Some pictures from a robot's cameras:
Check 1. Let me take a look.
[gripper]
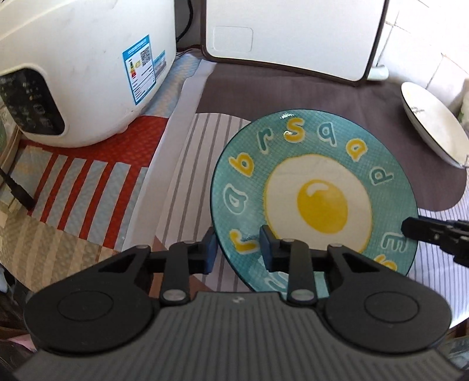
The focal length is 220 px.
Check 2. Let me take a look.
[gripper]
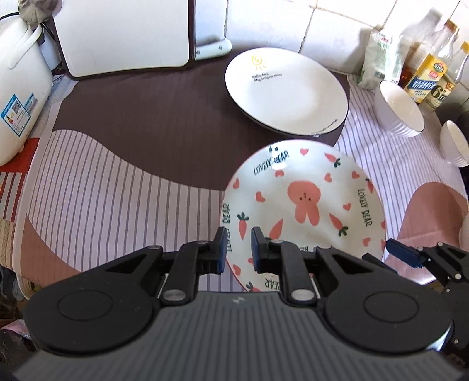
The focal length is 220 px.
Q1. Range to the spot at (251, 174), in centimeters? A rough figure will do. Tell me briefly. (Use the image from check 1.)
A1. About 19 cm from the camera.

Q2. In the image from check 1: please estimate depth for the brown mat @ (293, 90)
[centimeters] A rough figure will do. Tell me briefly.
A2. About 28 cm from the camera.

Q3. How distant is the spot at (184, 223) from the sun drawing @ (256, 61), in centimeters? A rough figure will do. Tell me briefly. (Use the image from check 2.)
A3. Somewhere around 29 cm.

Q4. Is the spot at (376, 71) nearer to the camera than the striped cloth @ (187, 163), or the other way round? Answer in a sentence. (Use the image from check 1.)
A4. It's the striped cloth @ (187, 163).

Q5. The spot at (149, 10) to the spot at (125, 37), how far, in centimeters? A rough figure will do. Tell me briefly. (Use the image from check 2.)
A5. ~7 cm

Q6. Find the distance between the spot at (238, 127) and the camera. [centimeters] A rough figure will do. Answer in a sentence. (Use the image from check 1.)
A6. The spot at (238, 127) sits about 24 cm away.

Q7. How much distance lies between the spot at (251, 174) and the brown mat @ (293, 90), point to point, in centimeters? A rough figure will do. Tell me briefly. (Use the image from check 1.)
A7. Around 16 cm, point to point.

